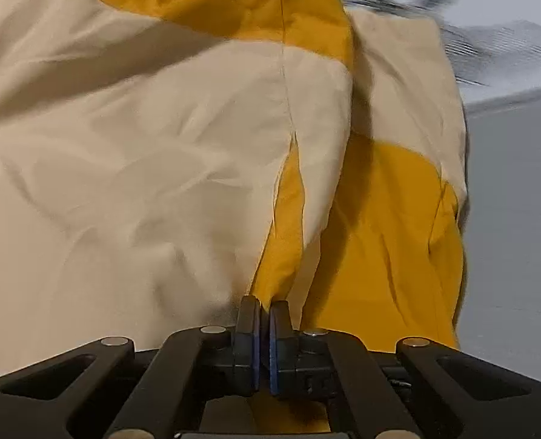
Query: Please compare pixel [540, 268] and pixel [172, 435] and say which is nearer to the camera.
Result: pixel [172, 435]
Query: Which of pixel [539, 433] and pixel [429, 361] is the camera farther from?
Result: That would be pixel [429, 361].
Query: camera to pixel [13, 433] distance pls
[cm]
Result: About 5.4 centimetres from the camera.
Query: Tell me the distance from the camera to pixel [523, 171]. [cm]
Result: Maybe 23.4 centimetres.
Query: What is the direct line distance between pixel [540, 268] and pixel [539, 433]? [cm]
Result: About 17.7 centimetres apart.
Query: what is distance between pixel [458, 0] and pixel [172, 435]
[cm]
Result: Around 40.4 centimetres.
